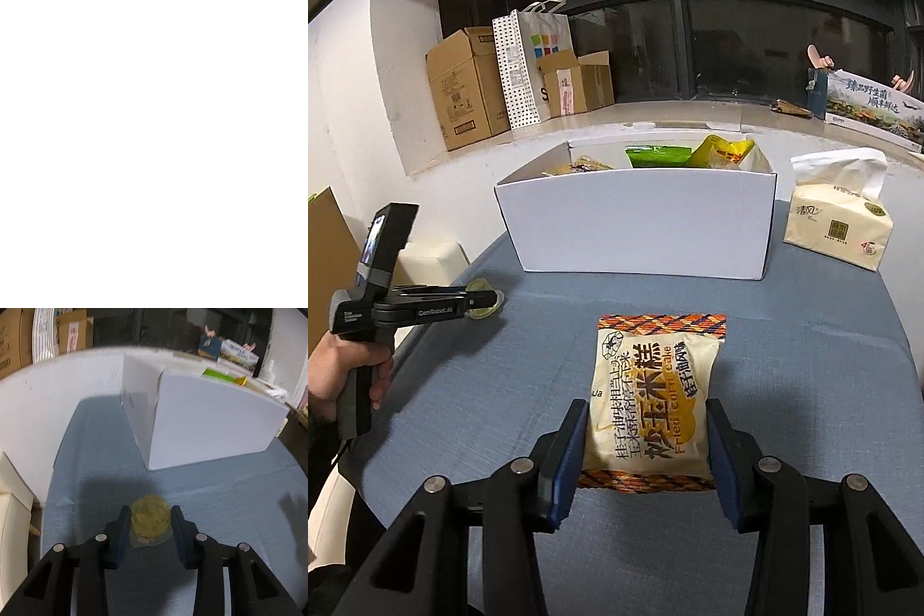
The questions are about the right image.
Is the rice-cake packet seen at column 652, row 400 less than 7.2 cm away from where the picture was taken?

no

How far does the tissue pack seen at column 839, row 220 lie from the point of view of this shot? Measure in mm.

274 mm

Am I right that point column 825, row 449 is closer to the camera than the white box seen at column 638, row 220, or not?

yes

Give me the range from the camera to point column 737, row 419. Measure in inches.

7.6 in

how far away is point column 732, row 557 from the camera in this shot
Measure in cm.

12.4 cm

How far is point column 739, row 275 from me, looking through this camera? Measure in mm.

298 mm

